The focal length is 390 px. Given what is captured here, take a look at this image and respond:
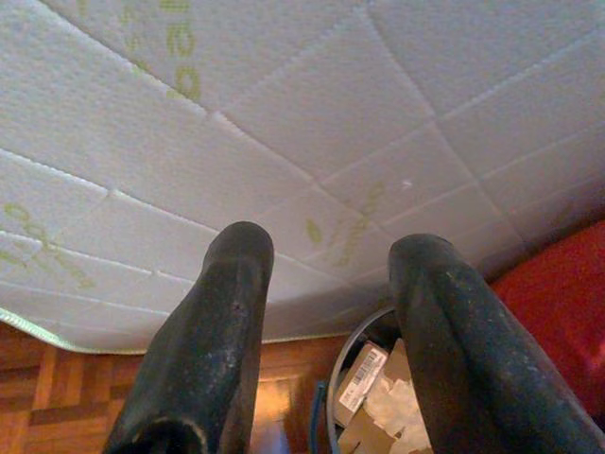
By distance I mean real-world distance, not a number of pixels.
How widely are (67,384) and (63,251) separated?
1.423 ft

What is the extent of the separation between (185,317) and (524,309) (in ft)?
1.565

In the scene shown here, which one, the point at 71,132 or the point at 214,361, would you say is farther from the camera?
the point at 71,132

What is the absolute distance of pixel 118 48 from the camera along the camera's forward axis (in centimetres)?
18.4

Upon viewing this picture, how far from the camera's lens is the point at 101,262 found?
36.6 cm

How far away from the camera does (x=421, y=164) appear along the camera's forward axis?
0.291m

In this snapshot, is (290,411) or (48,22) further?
(290,411)

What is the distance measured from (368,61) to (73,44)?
14.5 centimetres

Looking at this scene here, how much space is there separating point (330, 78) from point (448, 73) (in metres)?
0.069

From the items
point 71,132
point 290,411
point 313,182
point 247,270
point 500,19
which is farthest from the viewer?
point 290,411

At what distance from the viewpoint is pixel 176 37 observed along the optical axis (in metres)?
0.182

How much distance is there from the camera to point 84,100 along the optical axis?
0.676 feet

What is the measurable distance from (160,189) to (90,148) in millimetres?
54

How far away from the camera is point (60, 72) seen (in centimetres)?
19.1

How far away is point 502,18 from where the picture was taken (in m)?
0.194

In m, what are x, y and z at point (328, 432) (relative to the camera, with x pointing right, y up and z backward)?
(0.026, -0.217, -0.408)

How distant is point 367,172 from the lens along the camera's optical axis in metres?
0.292

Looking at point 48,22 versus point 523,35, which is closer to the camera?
point 48,22

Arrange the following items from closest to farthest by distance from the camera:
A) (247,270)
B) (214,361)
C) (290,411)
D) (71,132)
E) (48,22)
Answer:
(214,361) < (247,270) < (48,22) < (71,132) < (290,411)

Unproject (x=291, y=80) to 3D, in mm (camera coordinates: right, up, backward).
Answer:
(-7, 81, -211)

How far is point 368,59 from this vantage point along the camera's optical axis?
0.205 meters

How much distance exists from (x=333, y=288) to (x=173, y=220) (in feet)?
0.813

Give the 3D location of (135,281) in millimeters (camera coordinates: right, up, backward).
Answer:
(-180, -57, -410)
